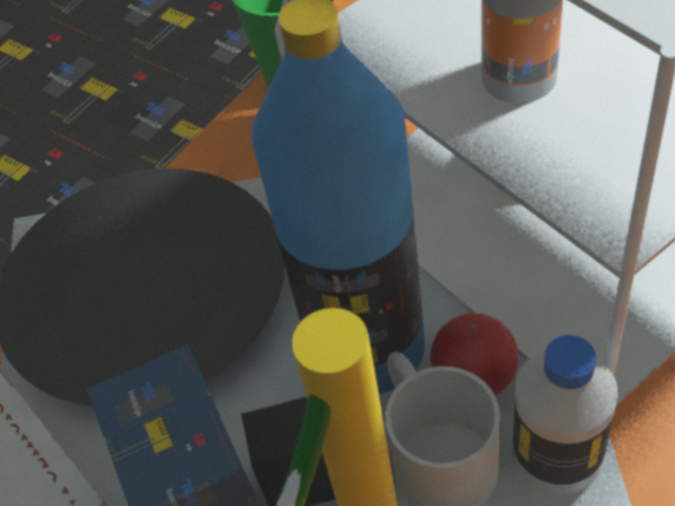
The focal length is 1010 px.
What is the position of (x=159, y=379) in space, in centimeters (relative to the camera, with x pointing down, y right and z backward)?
(7.1, -9.9, -56.5)

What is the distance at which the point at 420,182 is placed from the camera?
2.765ft

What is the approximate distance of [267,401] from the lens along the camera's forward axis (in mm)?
738

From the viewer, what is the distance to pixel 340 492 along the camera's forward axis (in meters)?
0.478

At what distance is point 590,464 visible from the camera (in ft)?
2.097

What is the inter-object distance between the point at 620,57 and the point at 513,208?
0.178 meters

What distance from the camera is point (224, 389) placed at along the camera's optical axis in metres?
0.748

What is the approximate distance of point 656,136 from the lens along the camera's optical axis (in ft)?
1.532

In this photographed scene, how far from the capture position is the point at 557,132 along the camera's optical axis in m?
0.635

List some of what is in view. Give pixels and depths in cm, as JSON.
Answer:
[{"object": "plate", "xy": [138, 280], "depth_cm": 81.6}, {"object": "box", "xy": [182, 475], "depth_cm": 52.7}, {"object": "bottle", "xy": [341, 185], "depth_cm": 55.0}]

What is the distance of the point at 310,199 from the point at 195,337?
0.252m

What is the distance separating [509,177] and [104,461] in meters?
0.352

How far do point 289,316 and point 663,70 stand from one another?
410mm

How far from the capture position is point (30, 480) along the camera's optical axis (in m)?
0.602

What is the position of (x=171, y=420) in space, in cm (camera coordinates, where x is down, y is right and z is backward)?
(9.1, -9.0, -54.8)
